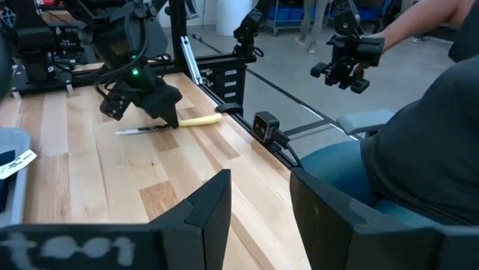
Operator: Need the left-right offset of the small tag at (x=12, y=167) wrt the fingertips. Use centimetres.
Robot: left by 34.1
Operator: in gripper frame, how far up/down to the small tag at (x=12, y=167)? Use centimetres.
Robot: down by 10.4
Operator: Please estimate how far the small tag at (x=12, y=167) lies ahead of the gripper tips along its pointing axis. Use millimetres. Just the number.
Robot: 213
